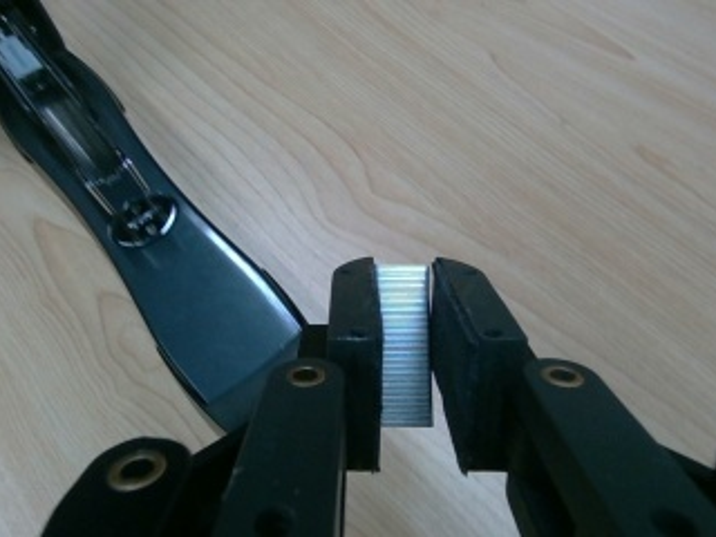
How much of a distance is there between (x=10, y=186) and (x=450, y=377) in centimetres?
24.7

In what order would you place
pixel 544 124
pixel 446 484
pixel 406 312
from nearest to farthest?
1. pixel 406 312
2. pixel 446 484
3. pixel 544 124

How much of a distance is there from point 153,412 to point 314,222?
0.101 meters

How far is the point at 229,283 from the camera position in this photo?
19.1 centimetres

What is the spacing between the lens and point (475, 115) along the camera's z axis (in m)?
0.244

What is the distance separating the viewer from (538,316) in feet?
0.636

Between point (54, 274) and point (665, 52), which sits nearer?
point (54, 274)

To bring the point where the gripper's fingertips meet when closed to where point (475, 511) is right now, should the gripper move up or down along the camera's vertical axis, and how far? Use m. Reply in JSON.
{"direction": "down", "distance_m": 0.076}

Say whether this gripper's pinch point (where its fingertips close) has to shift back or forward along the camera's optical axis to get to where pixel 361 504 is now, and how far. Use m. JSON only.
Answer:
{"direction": "forward", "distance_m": 0.054}

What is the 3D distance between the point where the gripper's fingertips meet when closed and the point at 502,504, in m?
0.098

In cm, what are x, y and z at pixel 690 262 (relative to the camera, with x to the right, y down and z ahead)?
(13.9, -0.2, 20.1)

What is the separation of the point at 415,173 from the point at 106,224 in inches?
5.41

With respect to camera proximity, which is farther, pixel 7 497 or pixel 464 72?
pixel 464 72

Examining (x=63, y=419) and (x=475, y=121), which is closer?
(x=63, y=419)

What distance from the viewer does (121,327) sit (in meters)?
0.200

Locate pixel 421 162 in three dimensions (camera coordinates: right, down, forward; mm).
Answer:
(31, -51, 232)

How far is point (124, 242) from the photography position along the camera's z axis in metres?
0.200

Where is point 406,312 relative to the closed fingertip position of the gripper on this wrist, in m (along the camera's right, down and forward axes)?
(0.001, 0.003, -0.006)

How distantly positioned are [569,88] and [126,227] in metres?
0.224

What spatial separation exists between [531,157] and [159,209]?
17.0 cm

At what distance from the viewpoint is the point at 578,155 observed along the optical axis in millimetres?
230

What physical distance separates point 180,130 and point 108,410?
14.0cm

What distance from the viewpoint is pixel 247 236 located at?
218 millimetres

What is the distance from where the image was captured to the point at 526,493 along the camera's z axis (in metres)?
0.069

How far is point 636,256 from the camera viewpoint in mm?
204

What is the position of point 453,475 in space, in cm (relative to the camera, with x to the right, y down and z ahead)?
(3.3, 7.2, 16.9)

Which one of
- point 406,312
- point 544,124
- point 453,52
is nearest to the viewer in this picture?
point 406,312
